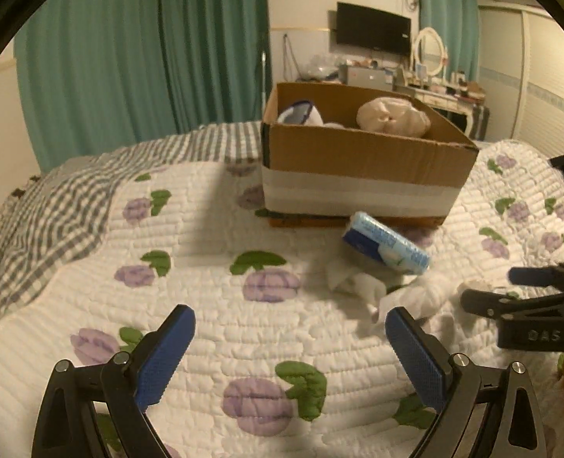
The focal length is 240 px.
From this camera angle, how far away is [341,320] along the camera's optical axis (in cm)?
16.9

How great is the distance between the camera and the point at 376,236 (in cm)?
16.9

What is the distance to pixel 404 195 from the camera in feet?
0.673

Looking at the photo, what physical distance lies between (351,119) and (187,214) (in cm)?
26.1

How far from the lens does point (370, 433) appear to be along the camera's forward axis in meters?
0.100

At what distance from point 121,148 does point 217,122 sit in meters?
1.630

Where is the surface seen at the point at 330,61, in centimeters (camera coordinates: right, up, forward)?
(36.1, 130.5, 151.2)

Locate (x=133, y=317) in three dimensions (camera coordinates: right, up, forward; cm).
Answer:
(-12.4, -7.1, 16.1)

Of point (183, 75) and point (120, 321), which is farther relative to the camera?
point (183, 75)

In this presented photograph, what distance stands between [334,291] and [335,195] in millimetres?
83

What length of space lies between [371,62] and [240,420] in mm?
2122

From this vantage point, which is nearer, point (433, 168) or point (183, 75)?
point (433, 168)

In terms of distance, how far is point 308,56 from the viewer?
161.0 centimetres

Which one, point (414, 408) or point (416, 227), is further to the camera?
point (416, 227)

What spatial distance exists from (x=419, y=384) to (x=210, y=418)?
125 millimetres

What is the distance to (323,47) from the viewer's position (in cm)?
155.1

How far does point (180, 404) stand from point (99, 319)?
0.101 meters

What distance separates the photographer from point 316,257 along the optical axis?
0.223m

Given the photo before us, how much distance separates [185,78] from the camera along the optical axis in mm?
1627

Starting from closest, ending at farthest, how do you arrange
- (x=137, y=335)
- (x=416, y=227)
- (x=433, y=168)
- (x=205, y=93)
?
1. (x=137, y=335)
2. (x=433, y=168)
3. (x=416, y=227)
4. (x=205, y=93)

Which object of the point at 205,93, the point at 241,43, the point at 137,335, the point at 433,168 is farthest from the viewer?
the point at 205,93

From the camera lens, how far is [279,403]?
0.402 ft

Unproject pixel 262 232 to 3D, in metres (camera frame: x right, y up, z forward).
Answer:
(-0.020, -0.003, 0.247)
